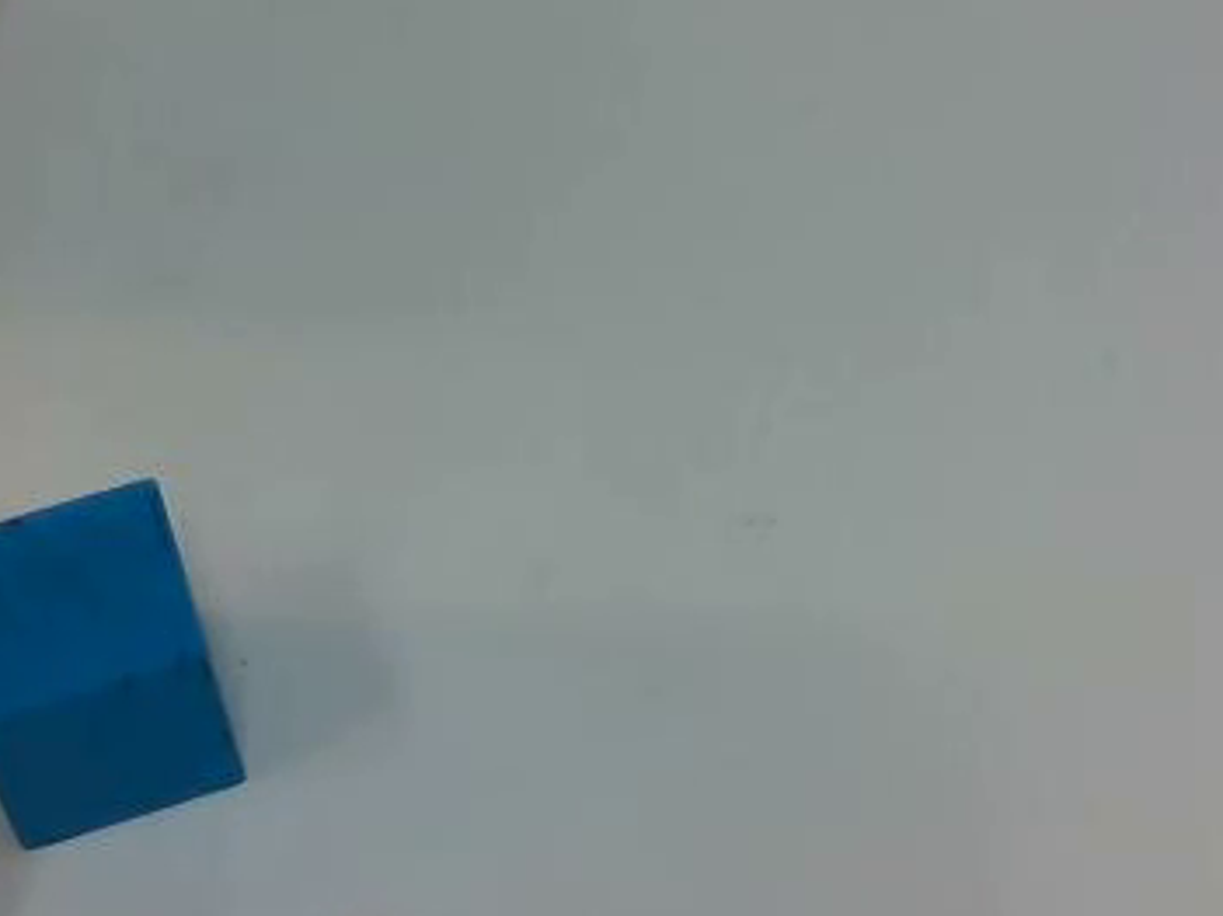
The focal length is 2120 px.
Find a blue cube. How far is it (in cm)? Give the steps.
Position in the image: (81, 663)
Edges: (34, 513), (126, 820)
Size in the image = sqrt((126 - 34)^2 + (820 - 513)^2) = 320 px
True size ≈ 6.7 cm
Depth = focal length * true size / size in the image = 2120 * 6.7 / 320 = 44.4 cm
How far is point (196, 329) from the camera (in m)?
0.542
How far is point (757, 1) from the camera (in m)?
0.612
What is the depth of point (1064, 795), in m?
0.436
